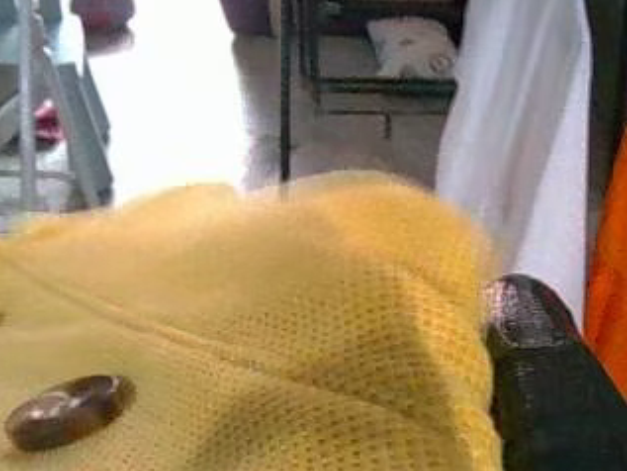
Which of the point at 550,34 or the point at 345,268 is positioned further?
the point at 550,34

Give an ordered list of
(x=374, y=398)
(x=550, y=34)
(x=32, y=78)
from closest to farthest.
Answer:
(x=374, y=398) < (x=550, y=34) < (x=32, y=78)

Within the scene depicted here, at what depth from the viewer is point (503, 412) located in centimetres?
6.9

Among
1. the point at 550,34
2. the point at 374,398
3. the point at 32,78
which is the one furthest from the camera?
the point at 32,78

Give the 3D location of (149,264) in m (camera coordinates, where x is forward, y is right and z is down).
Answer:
(0.105, -0.021, 0.004)

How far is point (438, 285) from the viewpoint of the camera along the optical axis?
0.244 feet

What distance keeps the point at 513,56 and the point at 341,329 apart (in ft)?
2.399

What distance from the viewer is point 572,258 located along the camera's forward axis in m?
0.724

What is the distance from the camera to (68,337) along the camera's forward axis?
9.8cm

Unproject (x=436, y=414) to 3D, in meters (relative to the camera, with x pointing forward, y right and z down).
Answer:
(0.064, 0.010, 0.015)

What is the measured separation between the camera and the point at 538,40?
2.379 feet

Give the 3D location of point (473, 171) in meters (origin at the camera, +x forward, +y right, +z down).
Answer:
(0.818, 0.167, -0.066)

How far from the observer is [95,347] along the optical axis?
0.092 m

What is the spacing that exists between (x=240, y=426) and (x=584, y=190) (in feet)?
2.222

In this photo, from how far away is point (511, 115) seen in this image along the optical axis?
0.772 meters

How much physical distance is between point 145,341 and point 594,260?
0.716 m

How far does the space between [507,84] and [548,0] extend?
8.9cm

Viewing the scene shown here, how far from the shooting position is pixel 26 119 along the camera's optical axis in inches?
43.84

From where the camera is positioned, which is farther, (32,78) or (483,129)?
(32,78)

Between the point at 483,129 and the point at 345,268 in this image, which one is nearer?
the point at 345,268

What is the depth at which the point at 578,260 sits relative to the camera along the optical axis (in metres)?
0.721

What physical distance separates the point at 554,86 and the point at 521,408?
688 mm

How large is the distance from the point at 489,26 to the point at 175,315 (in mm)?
752
